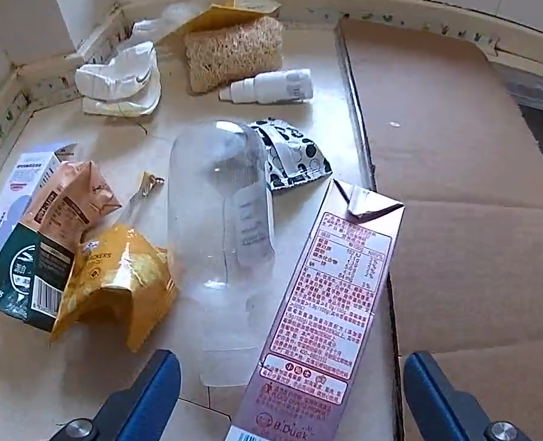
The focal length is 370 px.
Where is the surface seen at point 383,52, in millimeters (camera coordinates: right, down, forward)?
(103, -161, 311)

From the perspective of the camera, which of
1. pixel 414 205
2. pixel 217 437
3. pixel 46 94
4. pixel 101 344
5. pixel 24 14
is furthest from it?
pixel 46 94

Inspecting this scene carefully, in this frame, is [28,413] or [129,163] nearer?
[28,413]

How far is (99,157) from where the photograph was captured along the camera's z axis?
26.2 centimetres

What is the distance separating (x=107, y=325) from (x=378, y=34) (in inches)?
13.80

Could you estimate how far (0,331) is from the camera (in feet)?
0.613

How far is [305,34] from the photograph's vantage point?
1.141 feet

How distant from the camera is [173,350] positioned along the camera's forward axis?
0.593 feet

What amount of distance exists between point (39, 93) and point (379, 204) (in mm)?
353

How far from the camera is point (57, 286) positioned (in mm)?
183

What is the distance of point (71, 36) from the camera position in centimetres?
28.2

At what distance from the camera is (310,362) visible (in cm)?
12.7

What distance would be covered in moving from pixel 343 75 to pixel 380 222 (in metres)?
0.194

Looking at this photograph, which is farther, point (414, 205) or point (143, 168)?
point (143, 168)

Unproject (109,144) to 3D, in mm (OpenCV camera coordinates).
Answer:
(-128, -63, 269)

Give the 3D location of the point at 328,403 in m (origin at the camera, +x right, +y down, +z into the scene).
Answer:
(0.020, 0.065, 0.118)

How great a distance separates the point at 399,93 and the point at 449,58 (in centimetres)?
10.5

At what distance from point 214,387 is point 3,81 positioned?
361 mm

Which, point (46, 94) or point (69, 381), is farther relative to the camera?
point (46, 94)

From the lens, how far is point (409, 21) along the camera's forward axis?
34.9cm

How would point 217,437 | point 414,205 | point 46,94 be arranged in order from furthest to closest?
point 46,94 → point 414,205 → point 217,437

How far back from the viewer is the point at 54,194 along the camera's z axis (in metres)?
0.197

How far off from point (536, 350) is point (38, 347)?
296 millimetres
